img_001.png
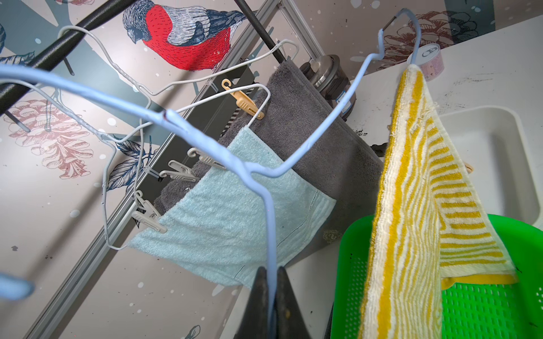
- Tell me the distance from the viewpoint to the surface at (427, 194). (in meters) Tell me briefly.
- About 0.187 m.
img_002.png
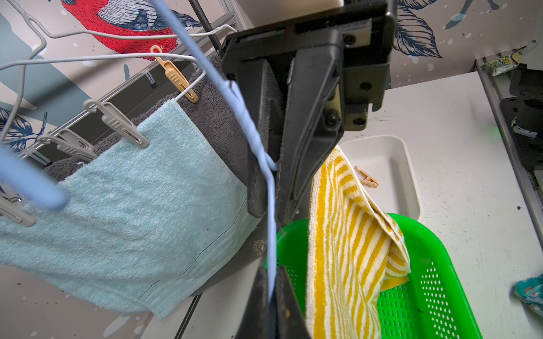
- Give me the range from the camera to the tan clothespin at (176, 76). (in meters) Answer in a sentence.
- It's 0.250 m away.
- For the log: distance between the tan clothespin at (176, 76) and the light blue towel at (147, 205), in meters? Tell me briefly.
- Looks like 0.172 m.
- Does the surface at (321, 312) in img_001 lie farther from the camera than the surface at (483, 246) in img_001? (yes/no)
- yes
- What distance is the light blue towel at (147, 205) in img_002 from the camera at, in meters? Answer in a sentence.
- Its depth is about 0.272 m.
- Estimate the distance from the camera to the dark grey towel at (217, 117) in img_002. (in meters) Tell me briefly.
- Roughly 0.294 m from the viewpoint.
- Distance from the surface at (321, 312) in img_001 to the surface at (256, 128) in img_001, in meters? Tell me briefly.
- Straight line: 0.409 m.
